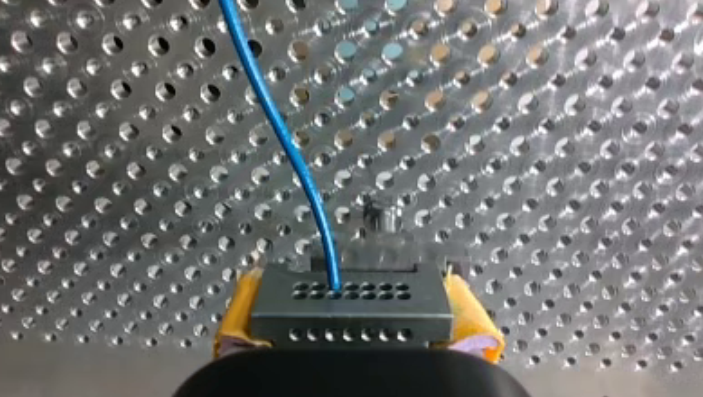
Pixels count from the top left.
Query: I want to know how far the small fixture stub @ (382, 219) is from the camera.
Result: 0.262 m or so.
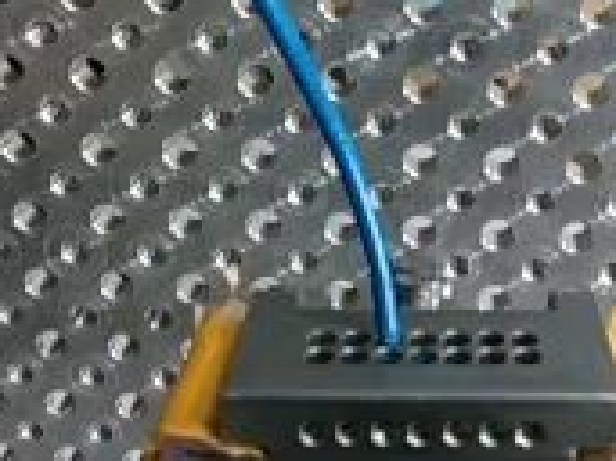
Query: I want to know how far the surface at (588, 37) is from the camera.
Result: 0.244 m or so.
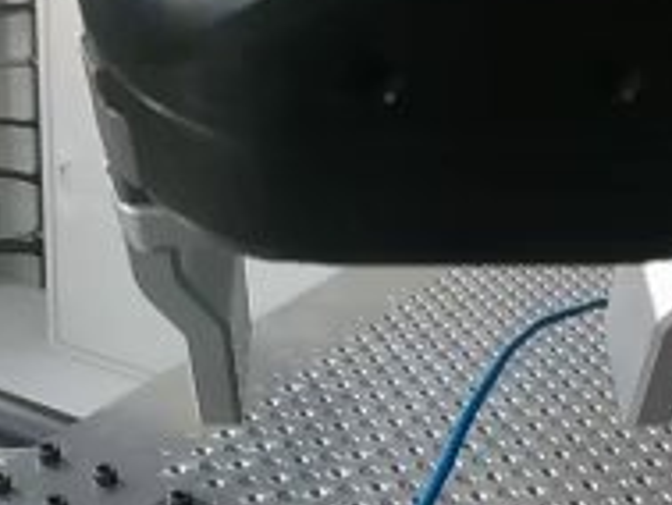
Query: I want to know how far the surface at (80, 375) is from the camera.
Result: 1.977 m or so.
